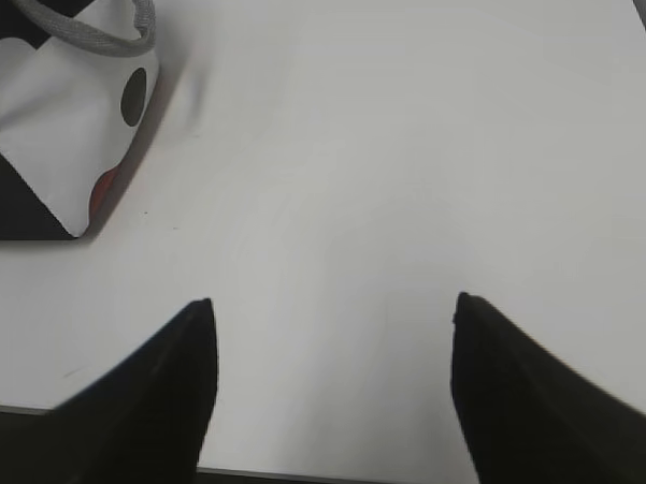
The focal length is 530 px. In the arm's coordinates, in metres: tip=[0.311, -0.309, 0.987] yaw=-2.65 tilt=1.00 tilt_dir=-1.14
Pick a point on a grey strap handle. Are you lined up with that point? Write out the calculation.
Grey strap handle: at (74, 32)
Spot straight below the gripper: (290, 479)
Gap right in the picture: about -0.145 m
Gap up in the picture: about 0.239 m
Picture right, in the arm's axes = (cos(yaw), sin(yaw)) = (cos(-2.65), sin(-2.65)) = (-0.882, -0.472)
Picture up, in the arm's axes = (-sin(yaw), cos(yaw)) = (0.472, -0.882)
Move = gap right * picture right + gap up * picture up = -0.145 * (-0.882, -0.472) + 0.239 * (0.472, -0.882) = (0.241, -0.142) m
New position = tip + move = (0.311, -0.309) + (0.241, -0.142) = (0.552, -0.451) m
Length of the move = sqrt(0.241^2 + (-0.142)^2) = 0.280 m
Lined up (within 0.02 m)? 0.280 >= 0.02, so no
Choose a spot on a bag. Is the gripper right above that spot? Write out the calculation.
Bag: at (72, 83)
Spot straight below the gripper: (290, 479)
Gap right in the picture: about -0.156 m
Gap up in the picture: about 0.233 m
Picture right, in the arm's axes = (cos(yaw), sin(yaw)) = (cos(-2.65), sin(-2.65)) = (-0.882, -0.472)
Picture up, in the arm's axes = (-sin(yaw), cos(yaw)) = (0.472, -0.882)
Move = gap right * picture right + gap up * picture up = -0.156 * (-0.882, -0.472) + 0.233 * (0.472, -0.882) = (0.248, -0.132) m
New position = tip + move = (0.311, -0.309) + (0.248, -0.132) = (0.559, -0.441) m
Length of the move = sqrt(0.248^2 + (-0.132)^2) = 0.281 m
Lined up (within 0.02 m)? 0.281 >= 0.02, so no
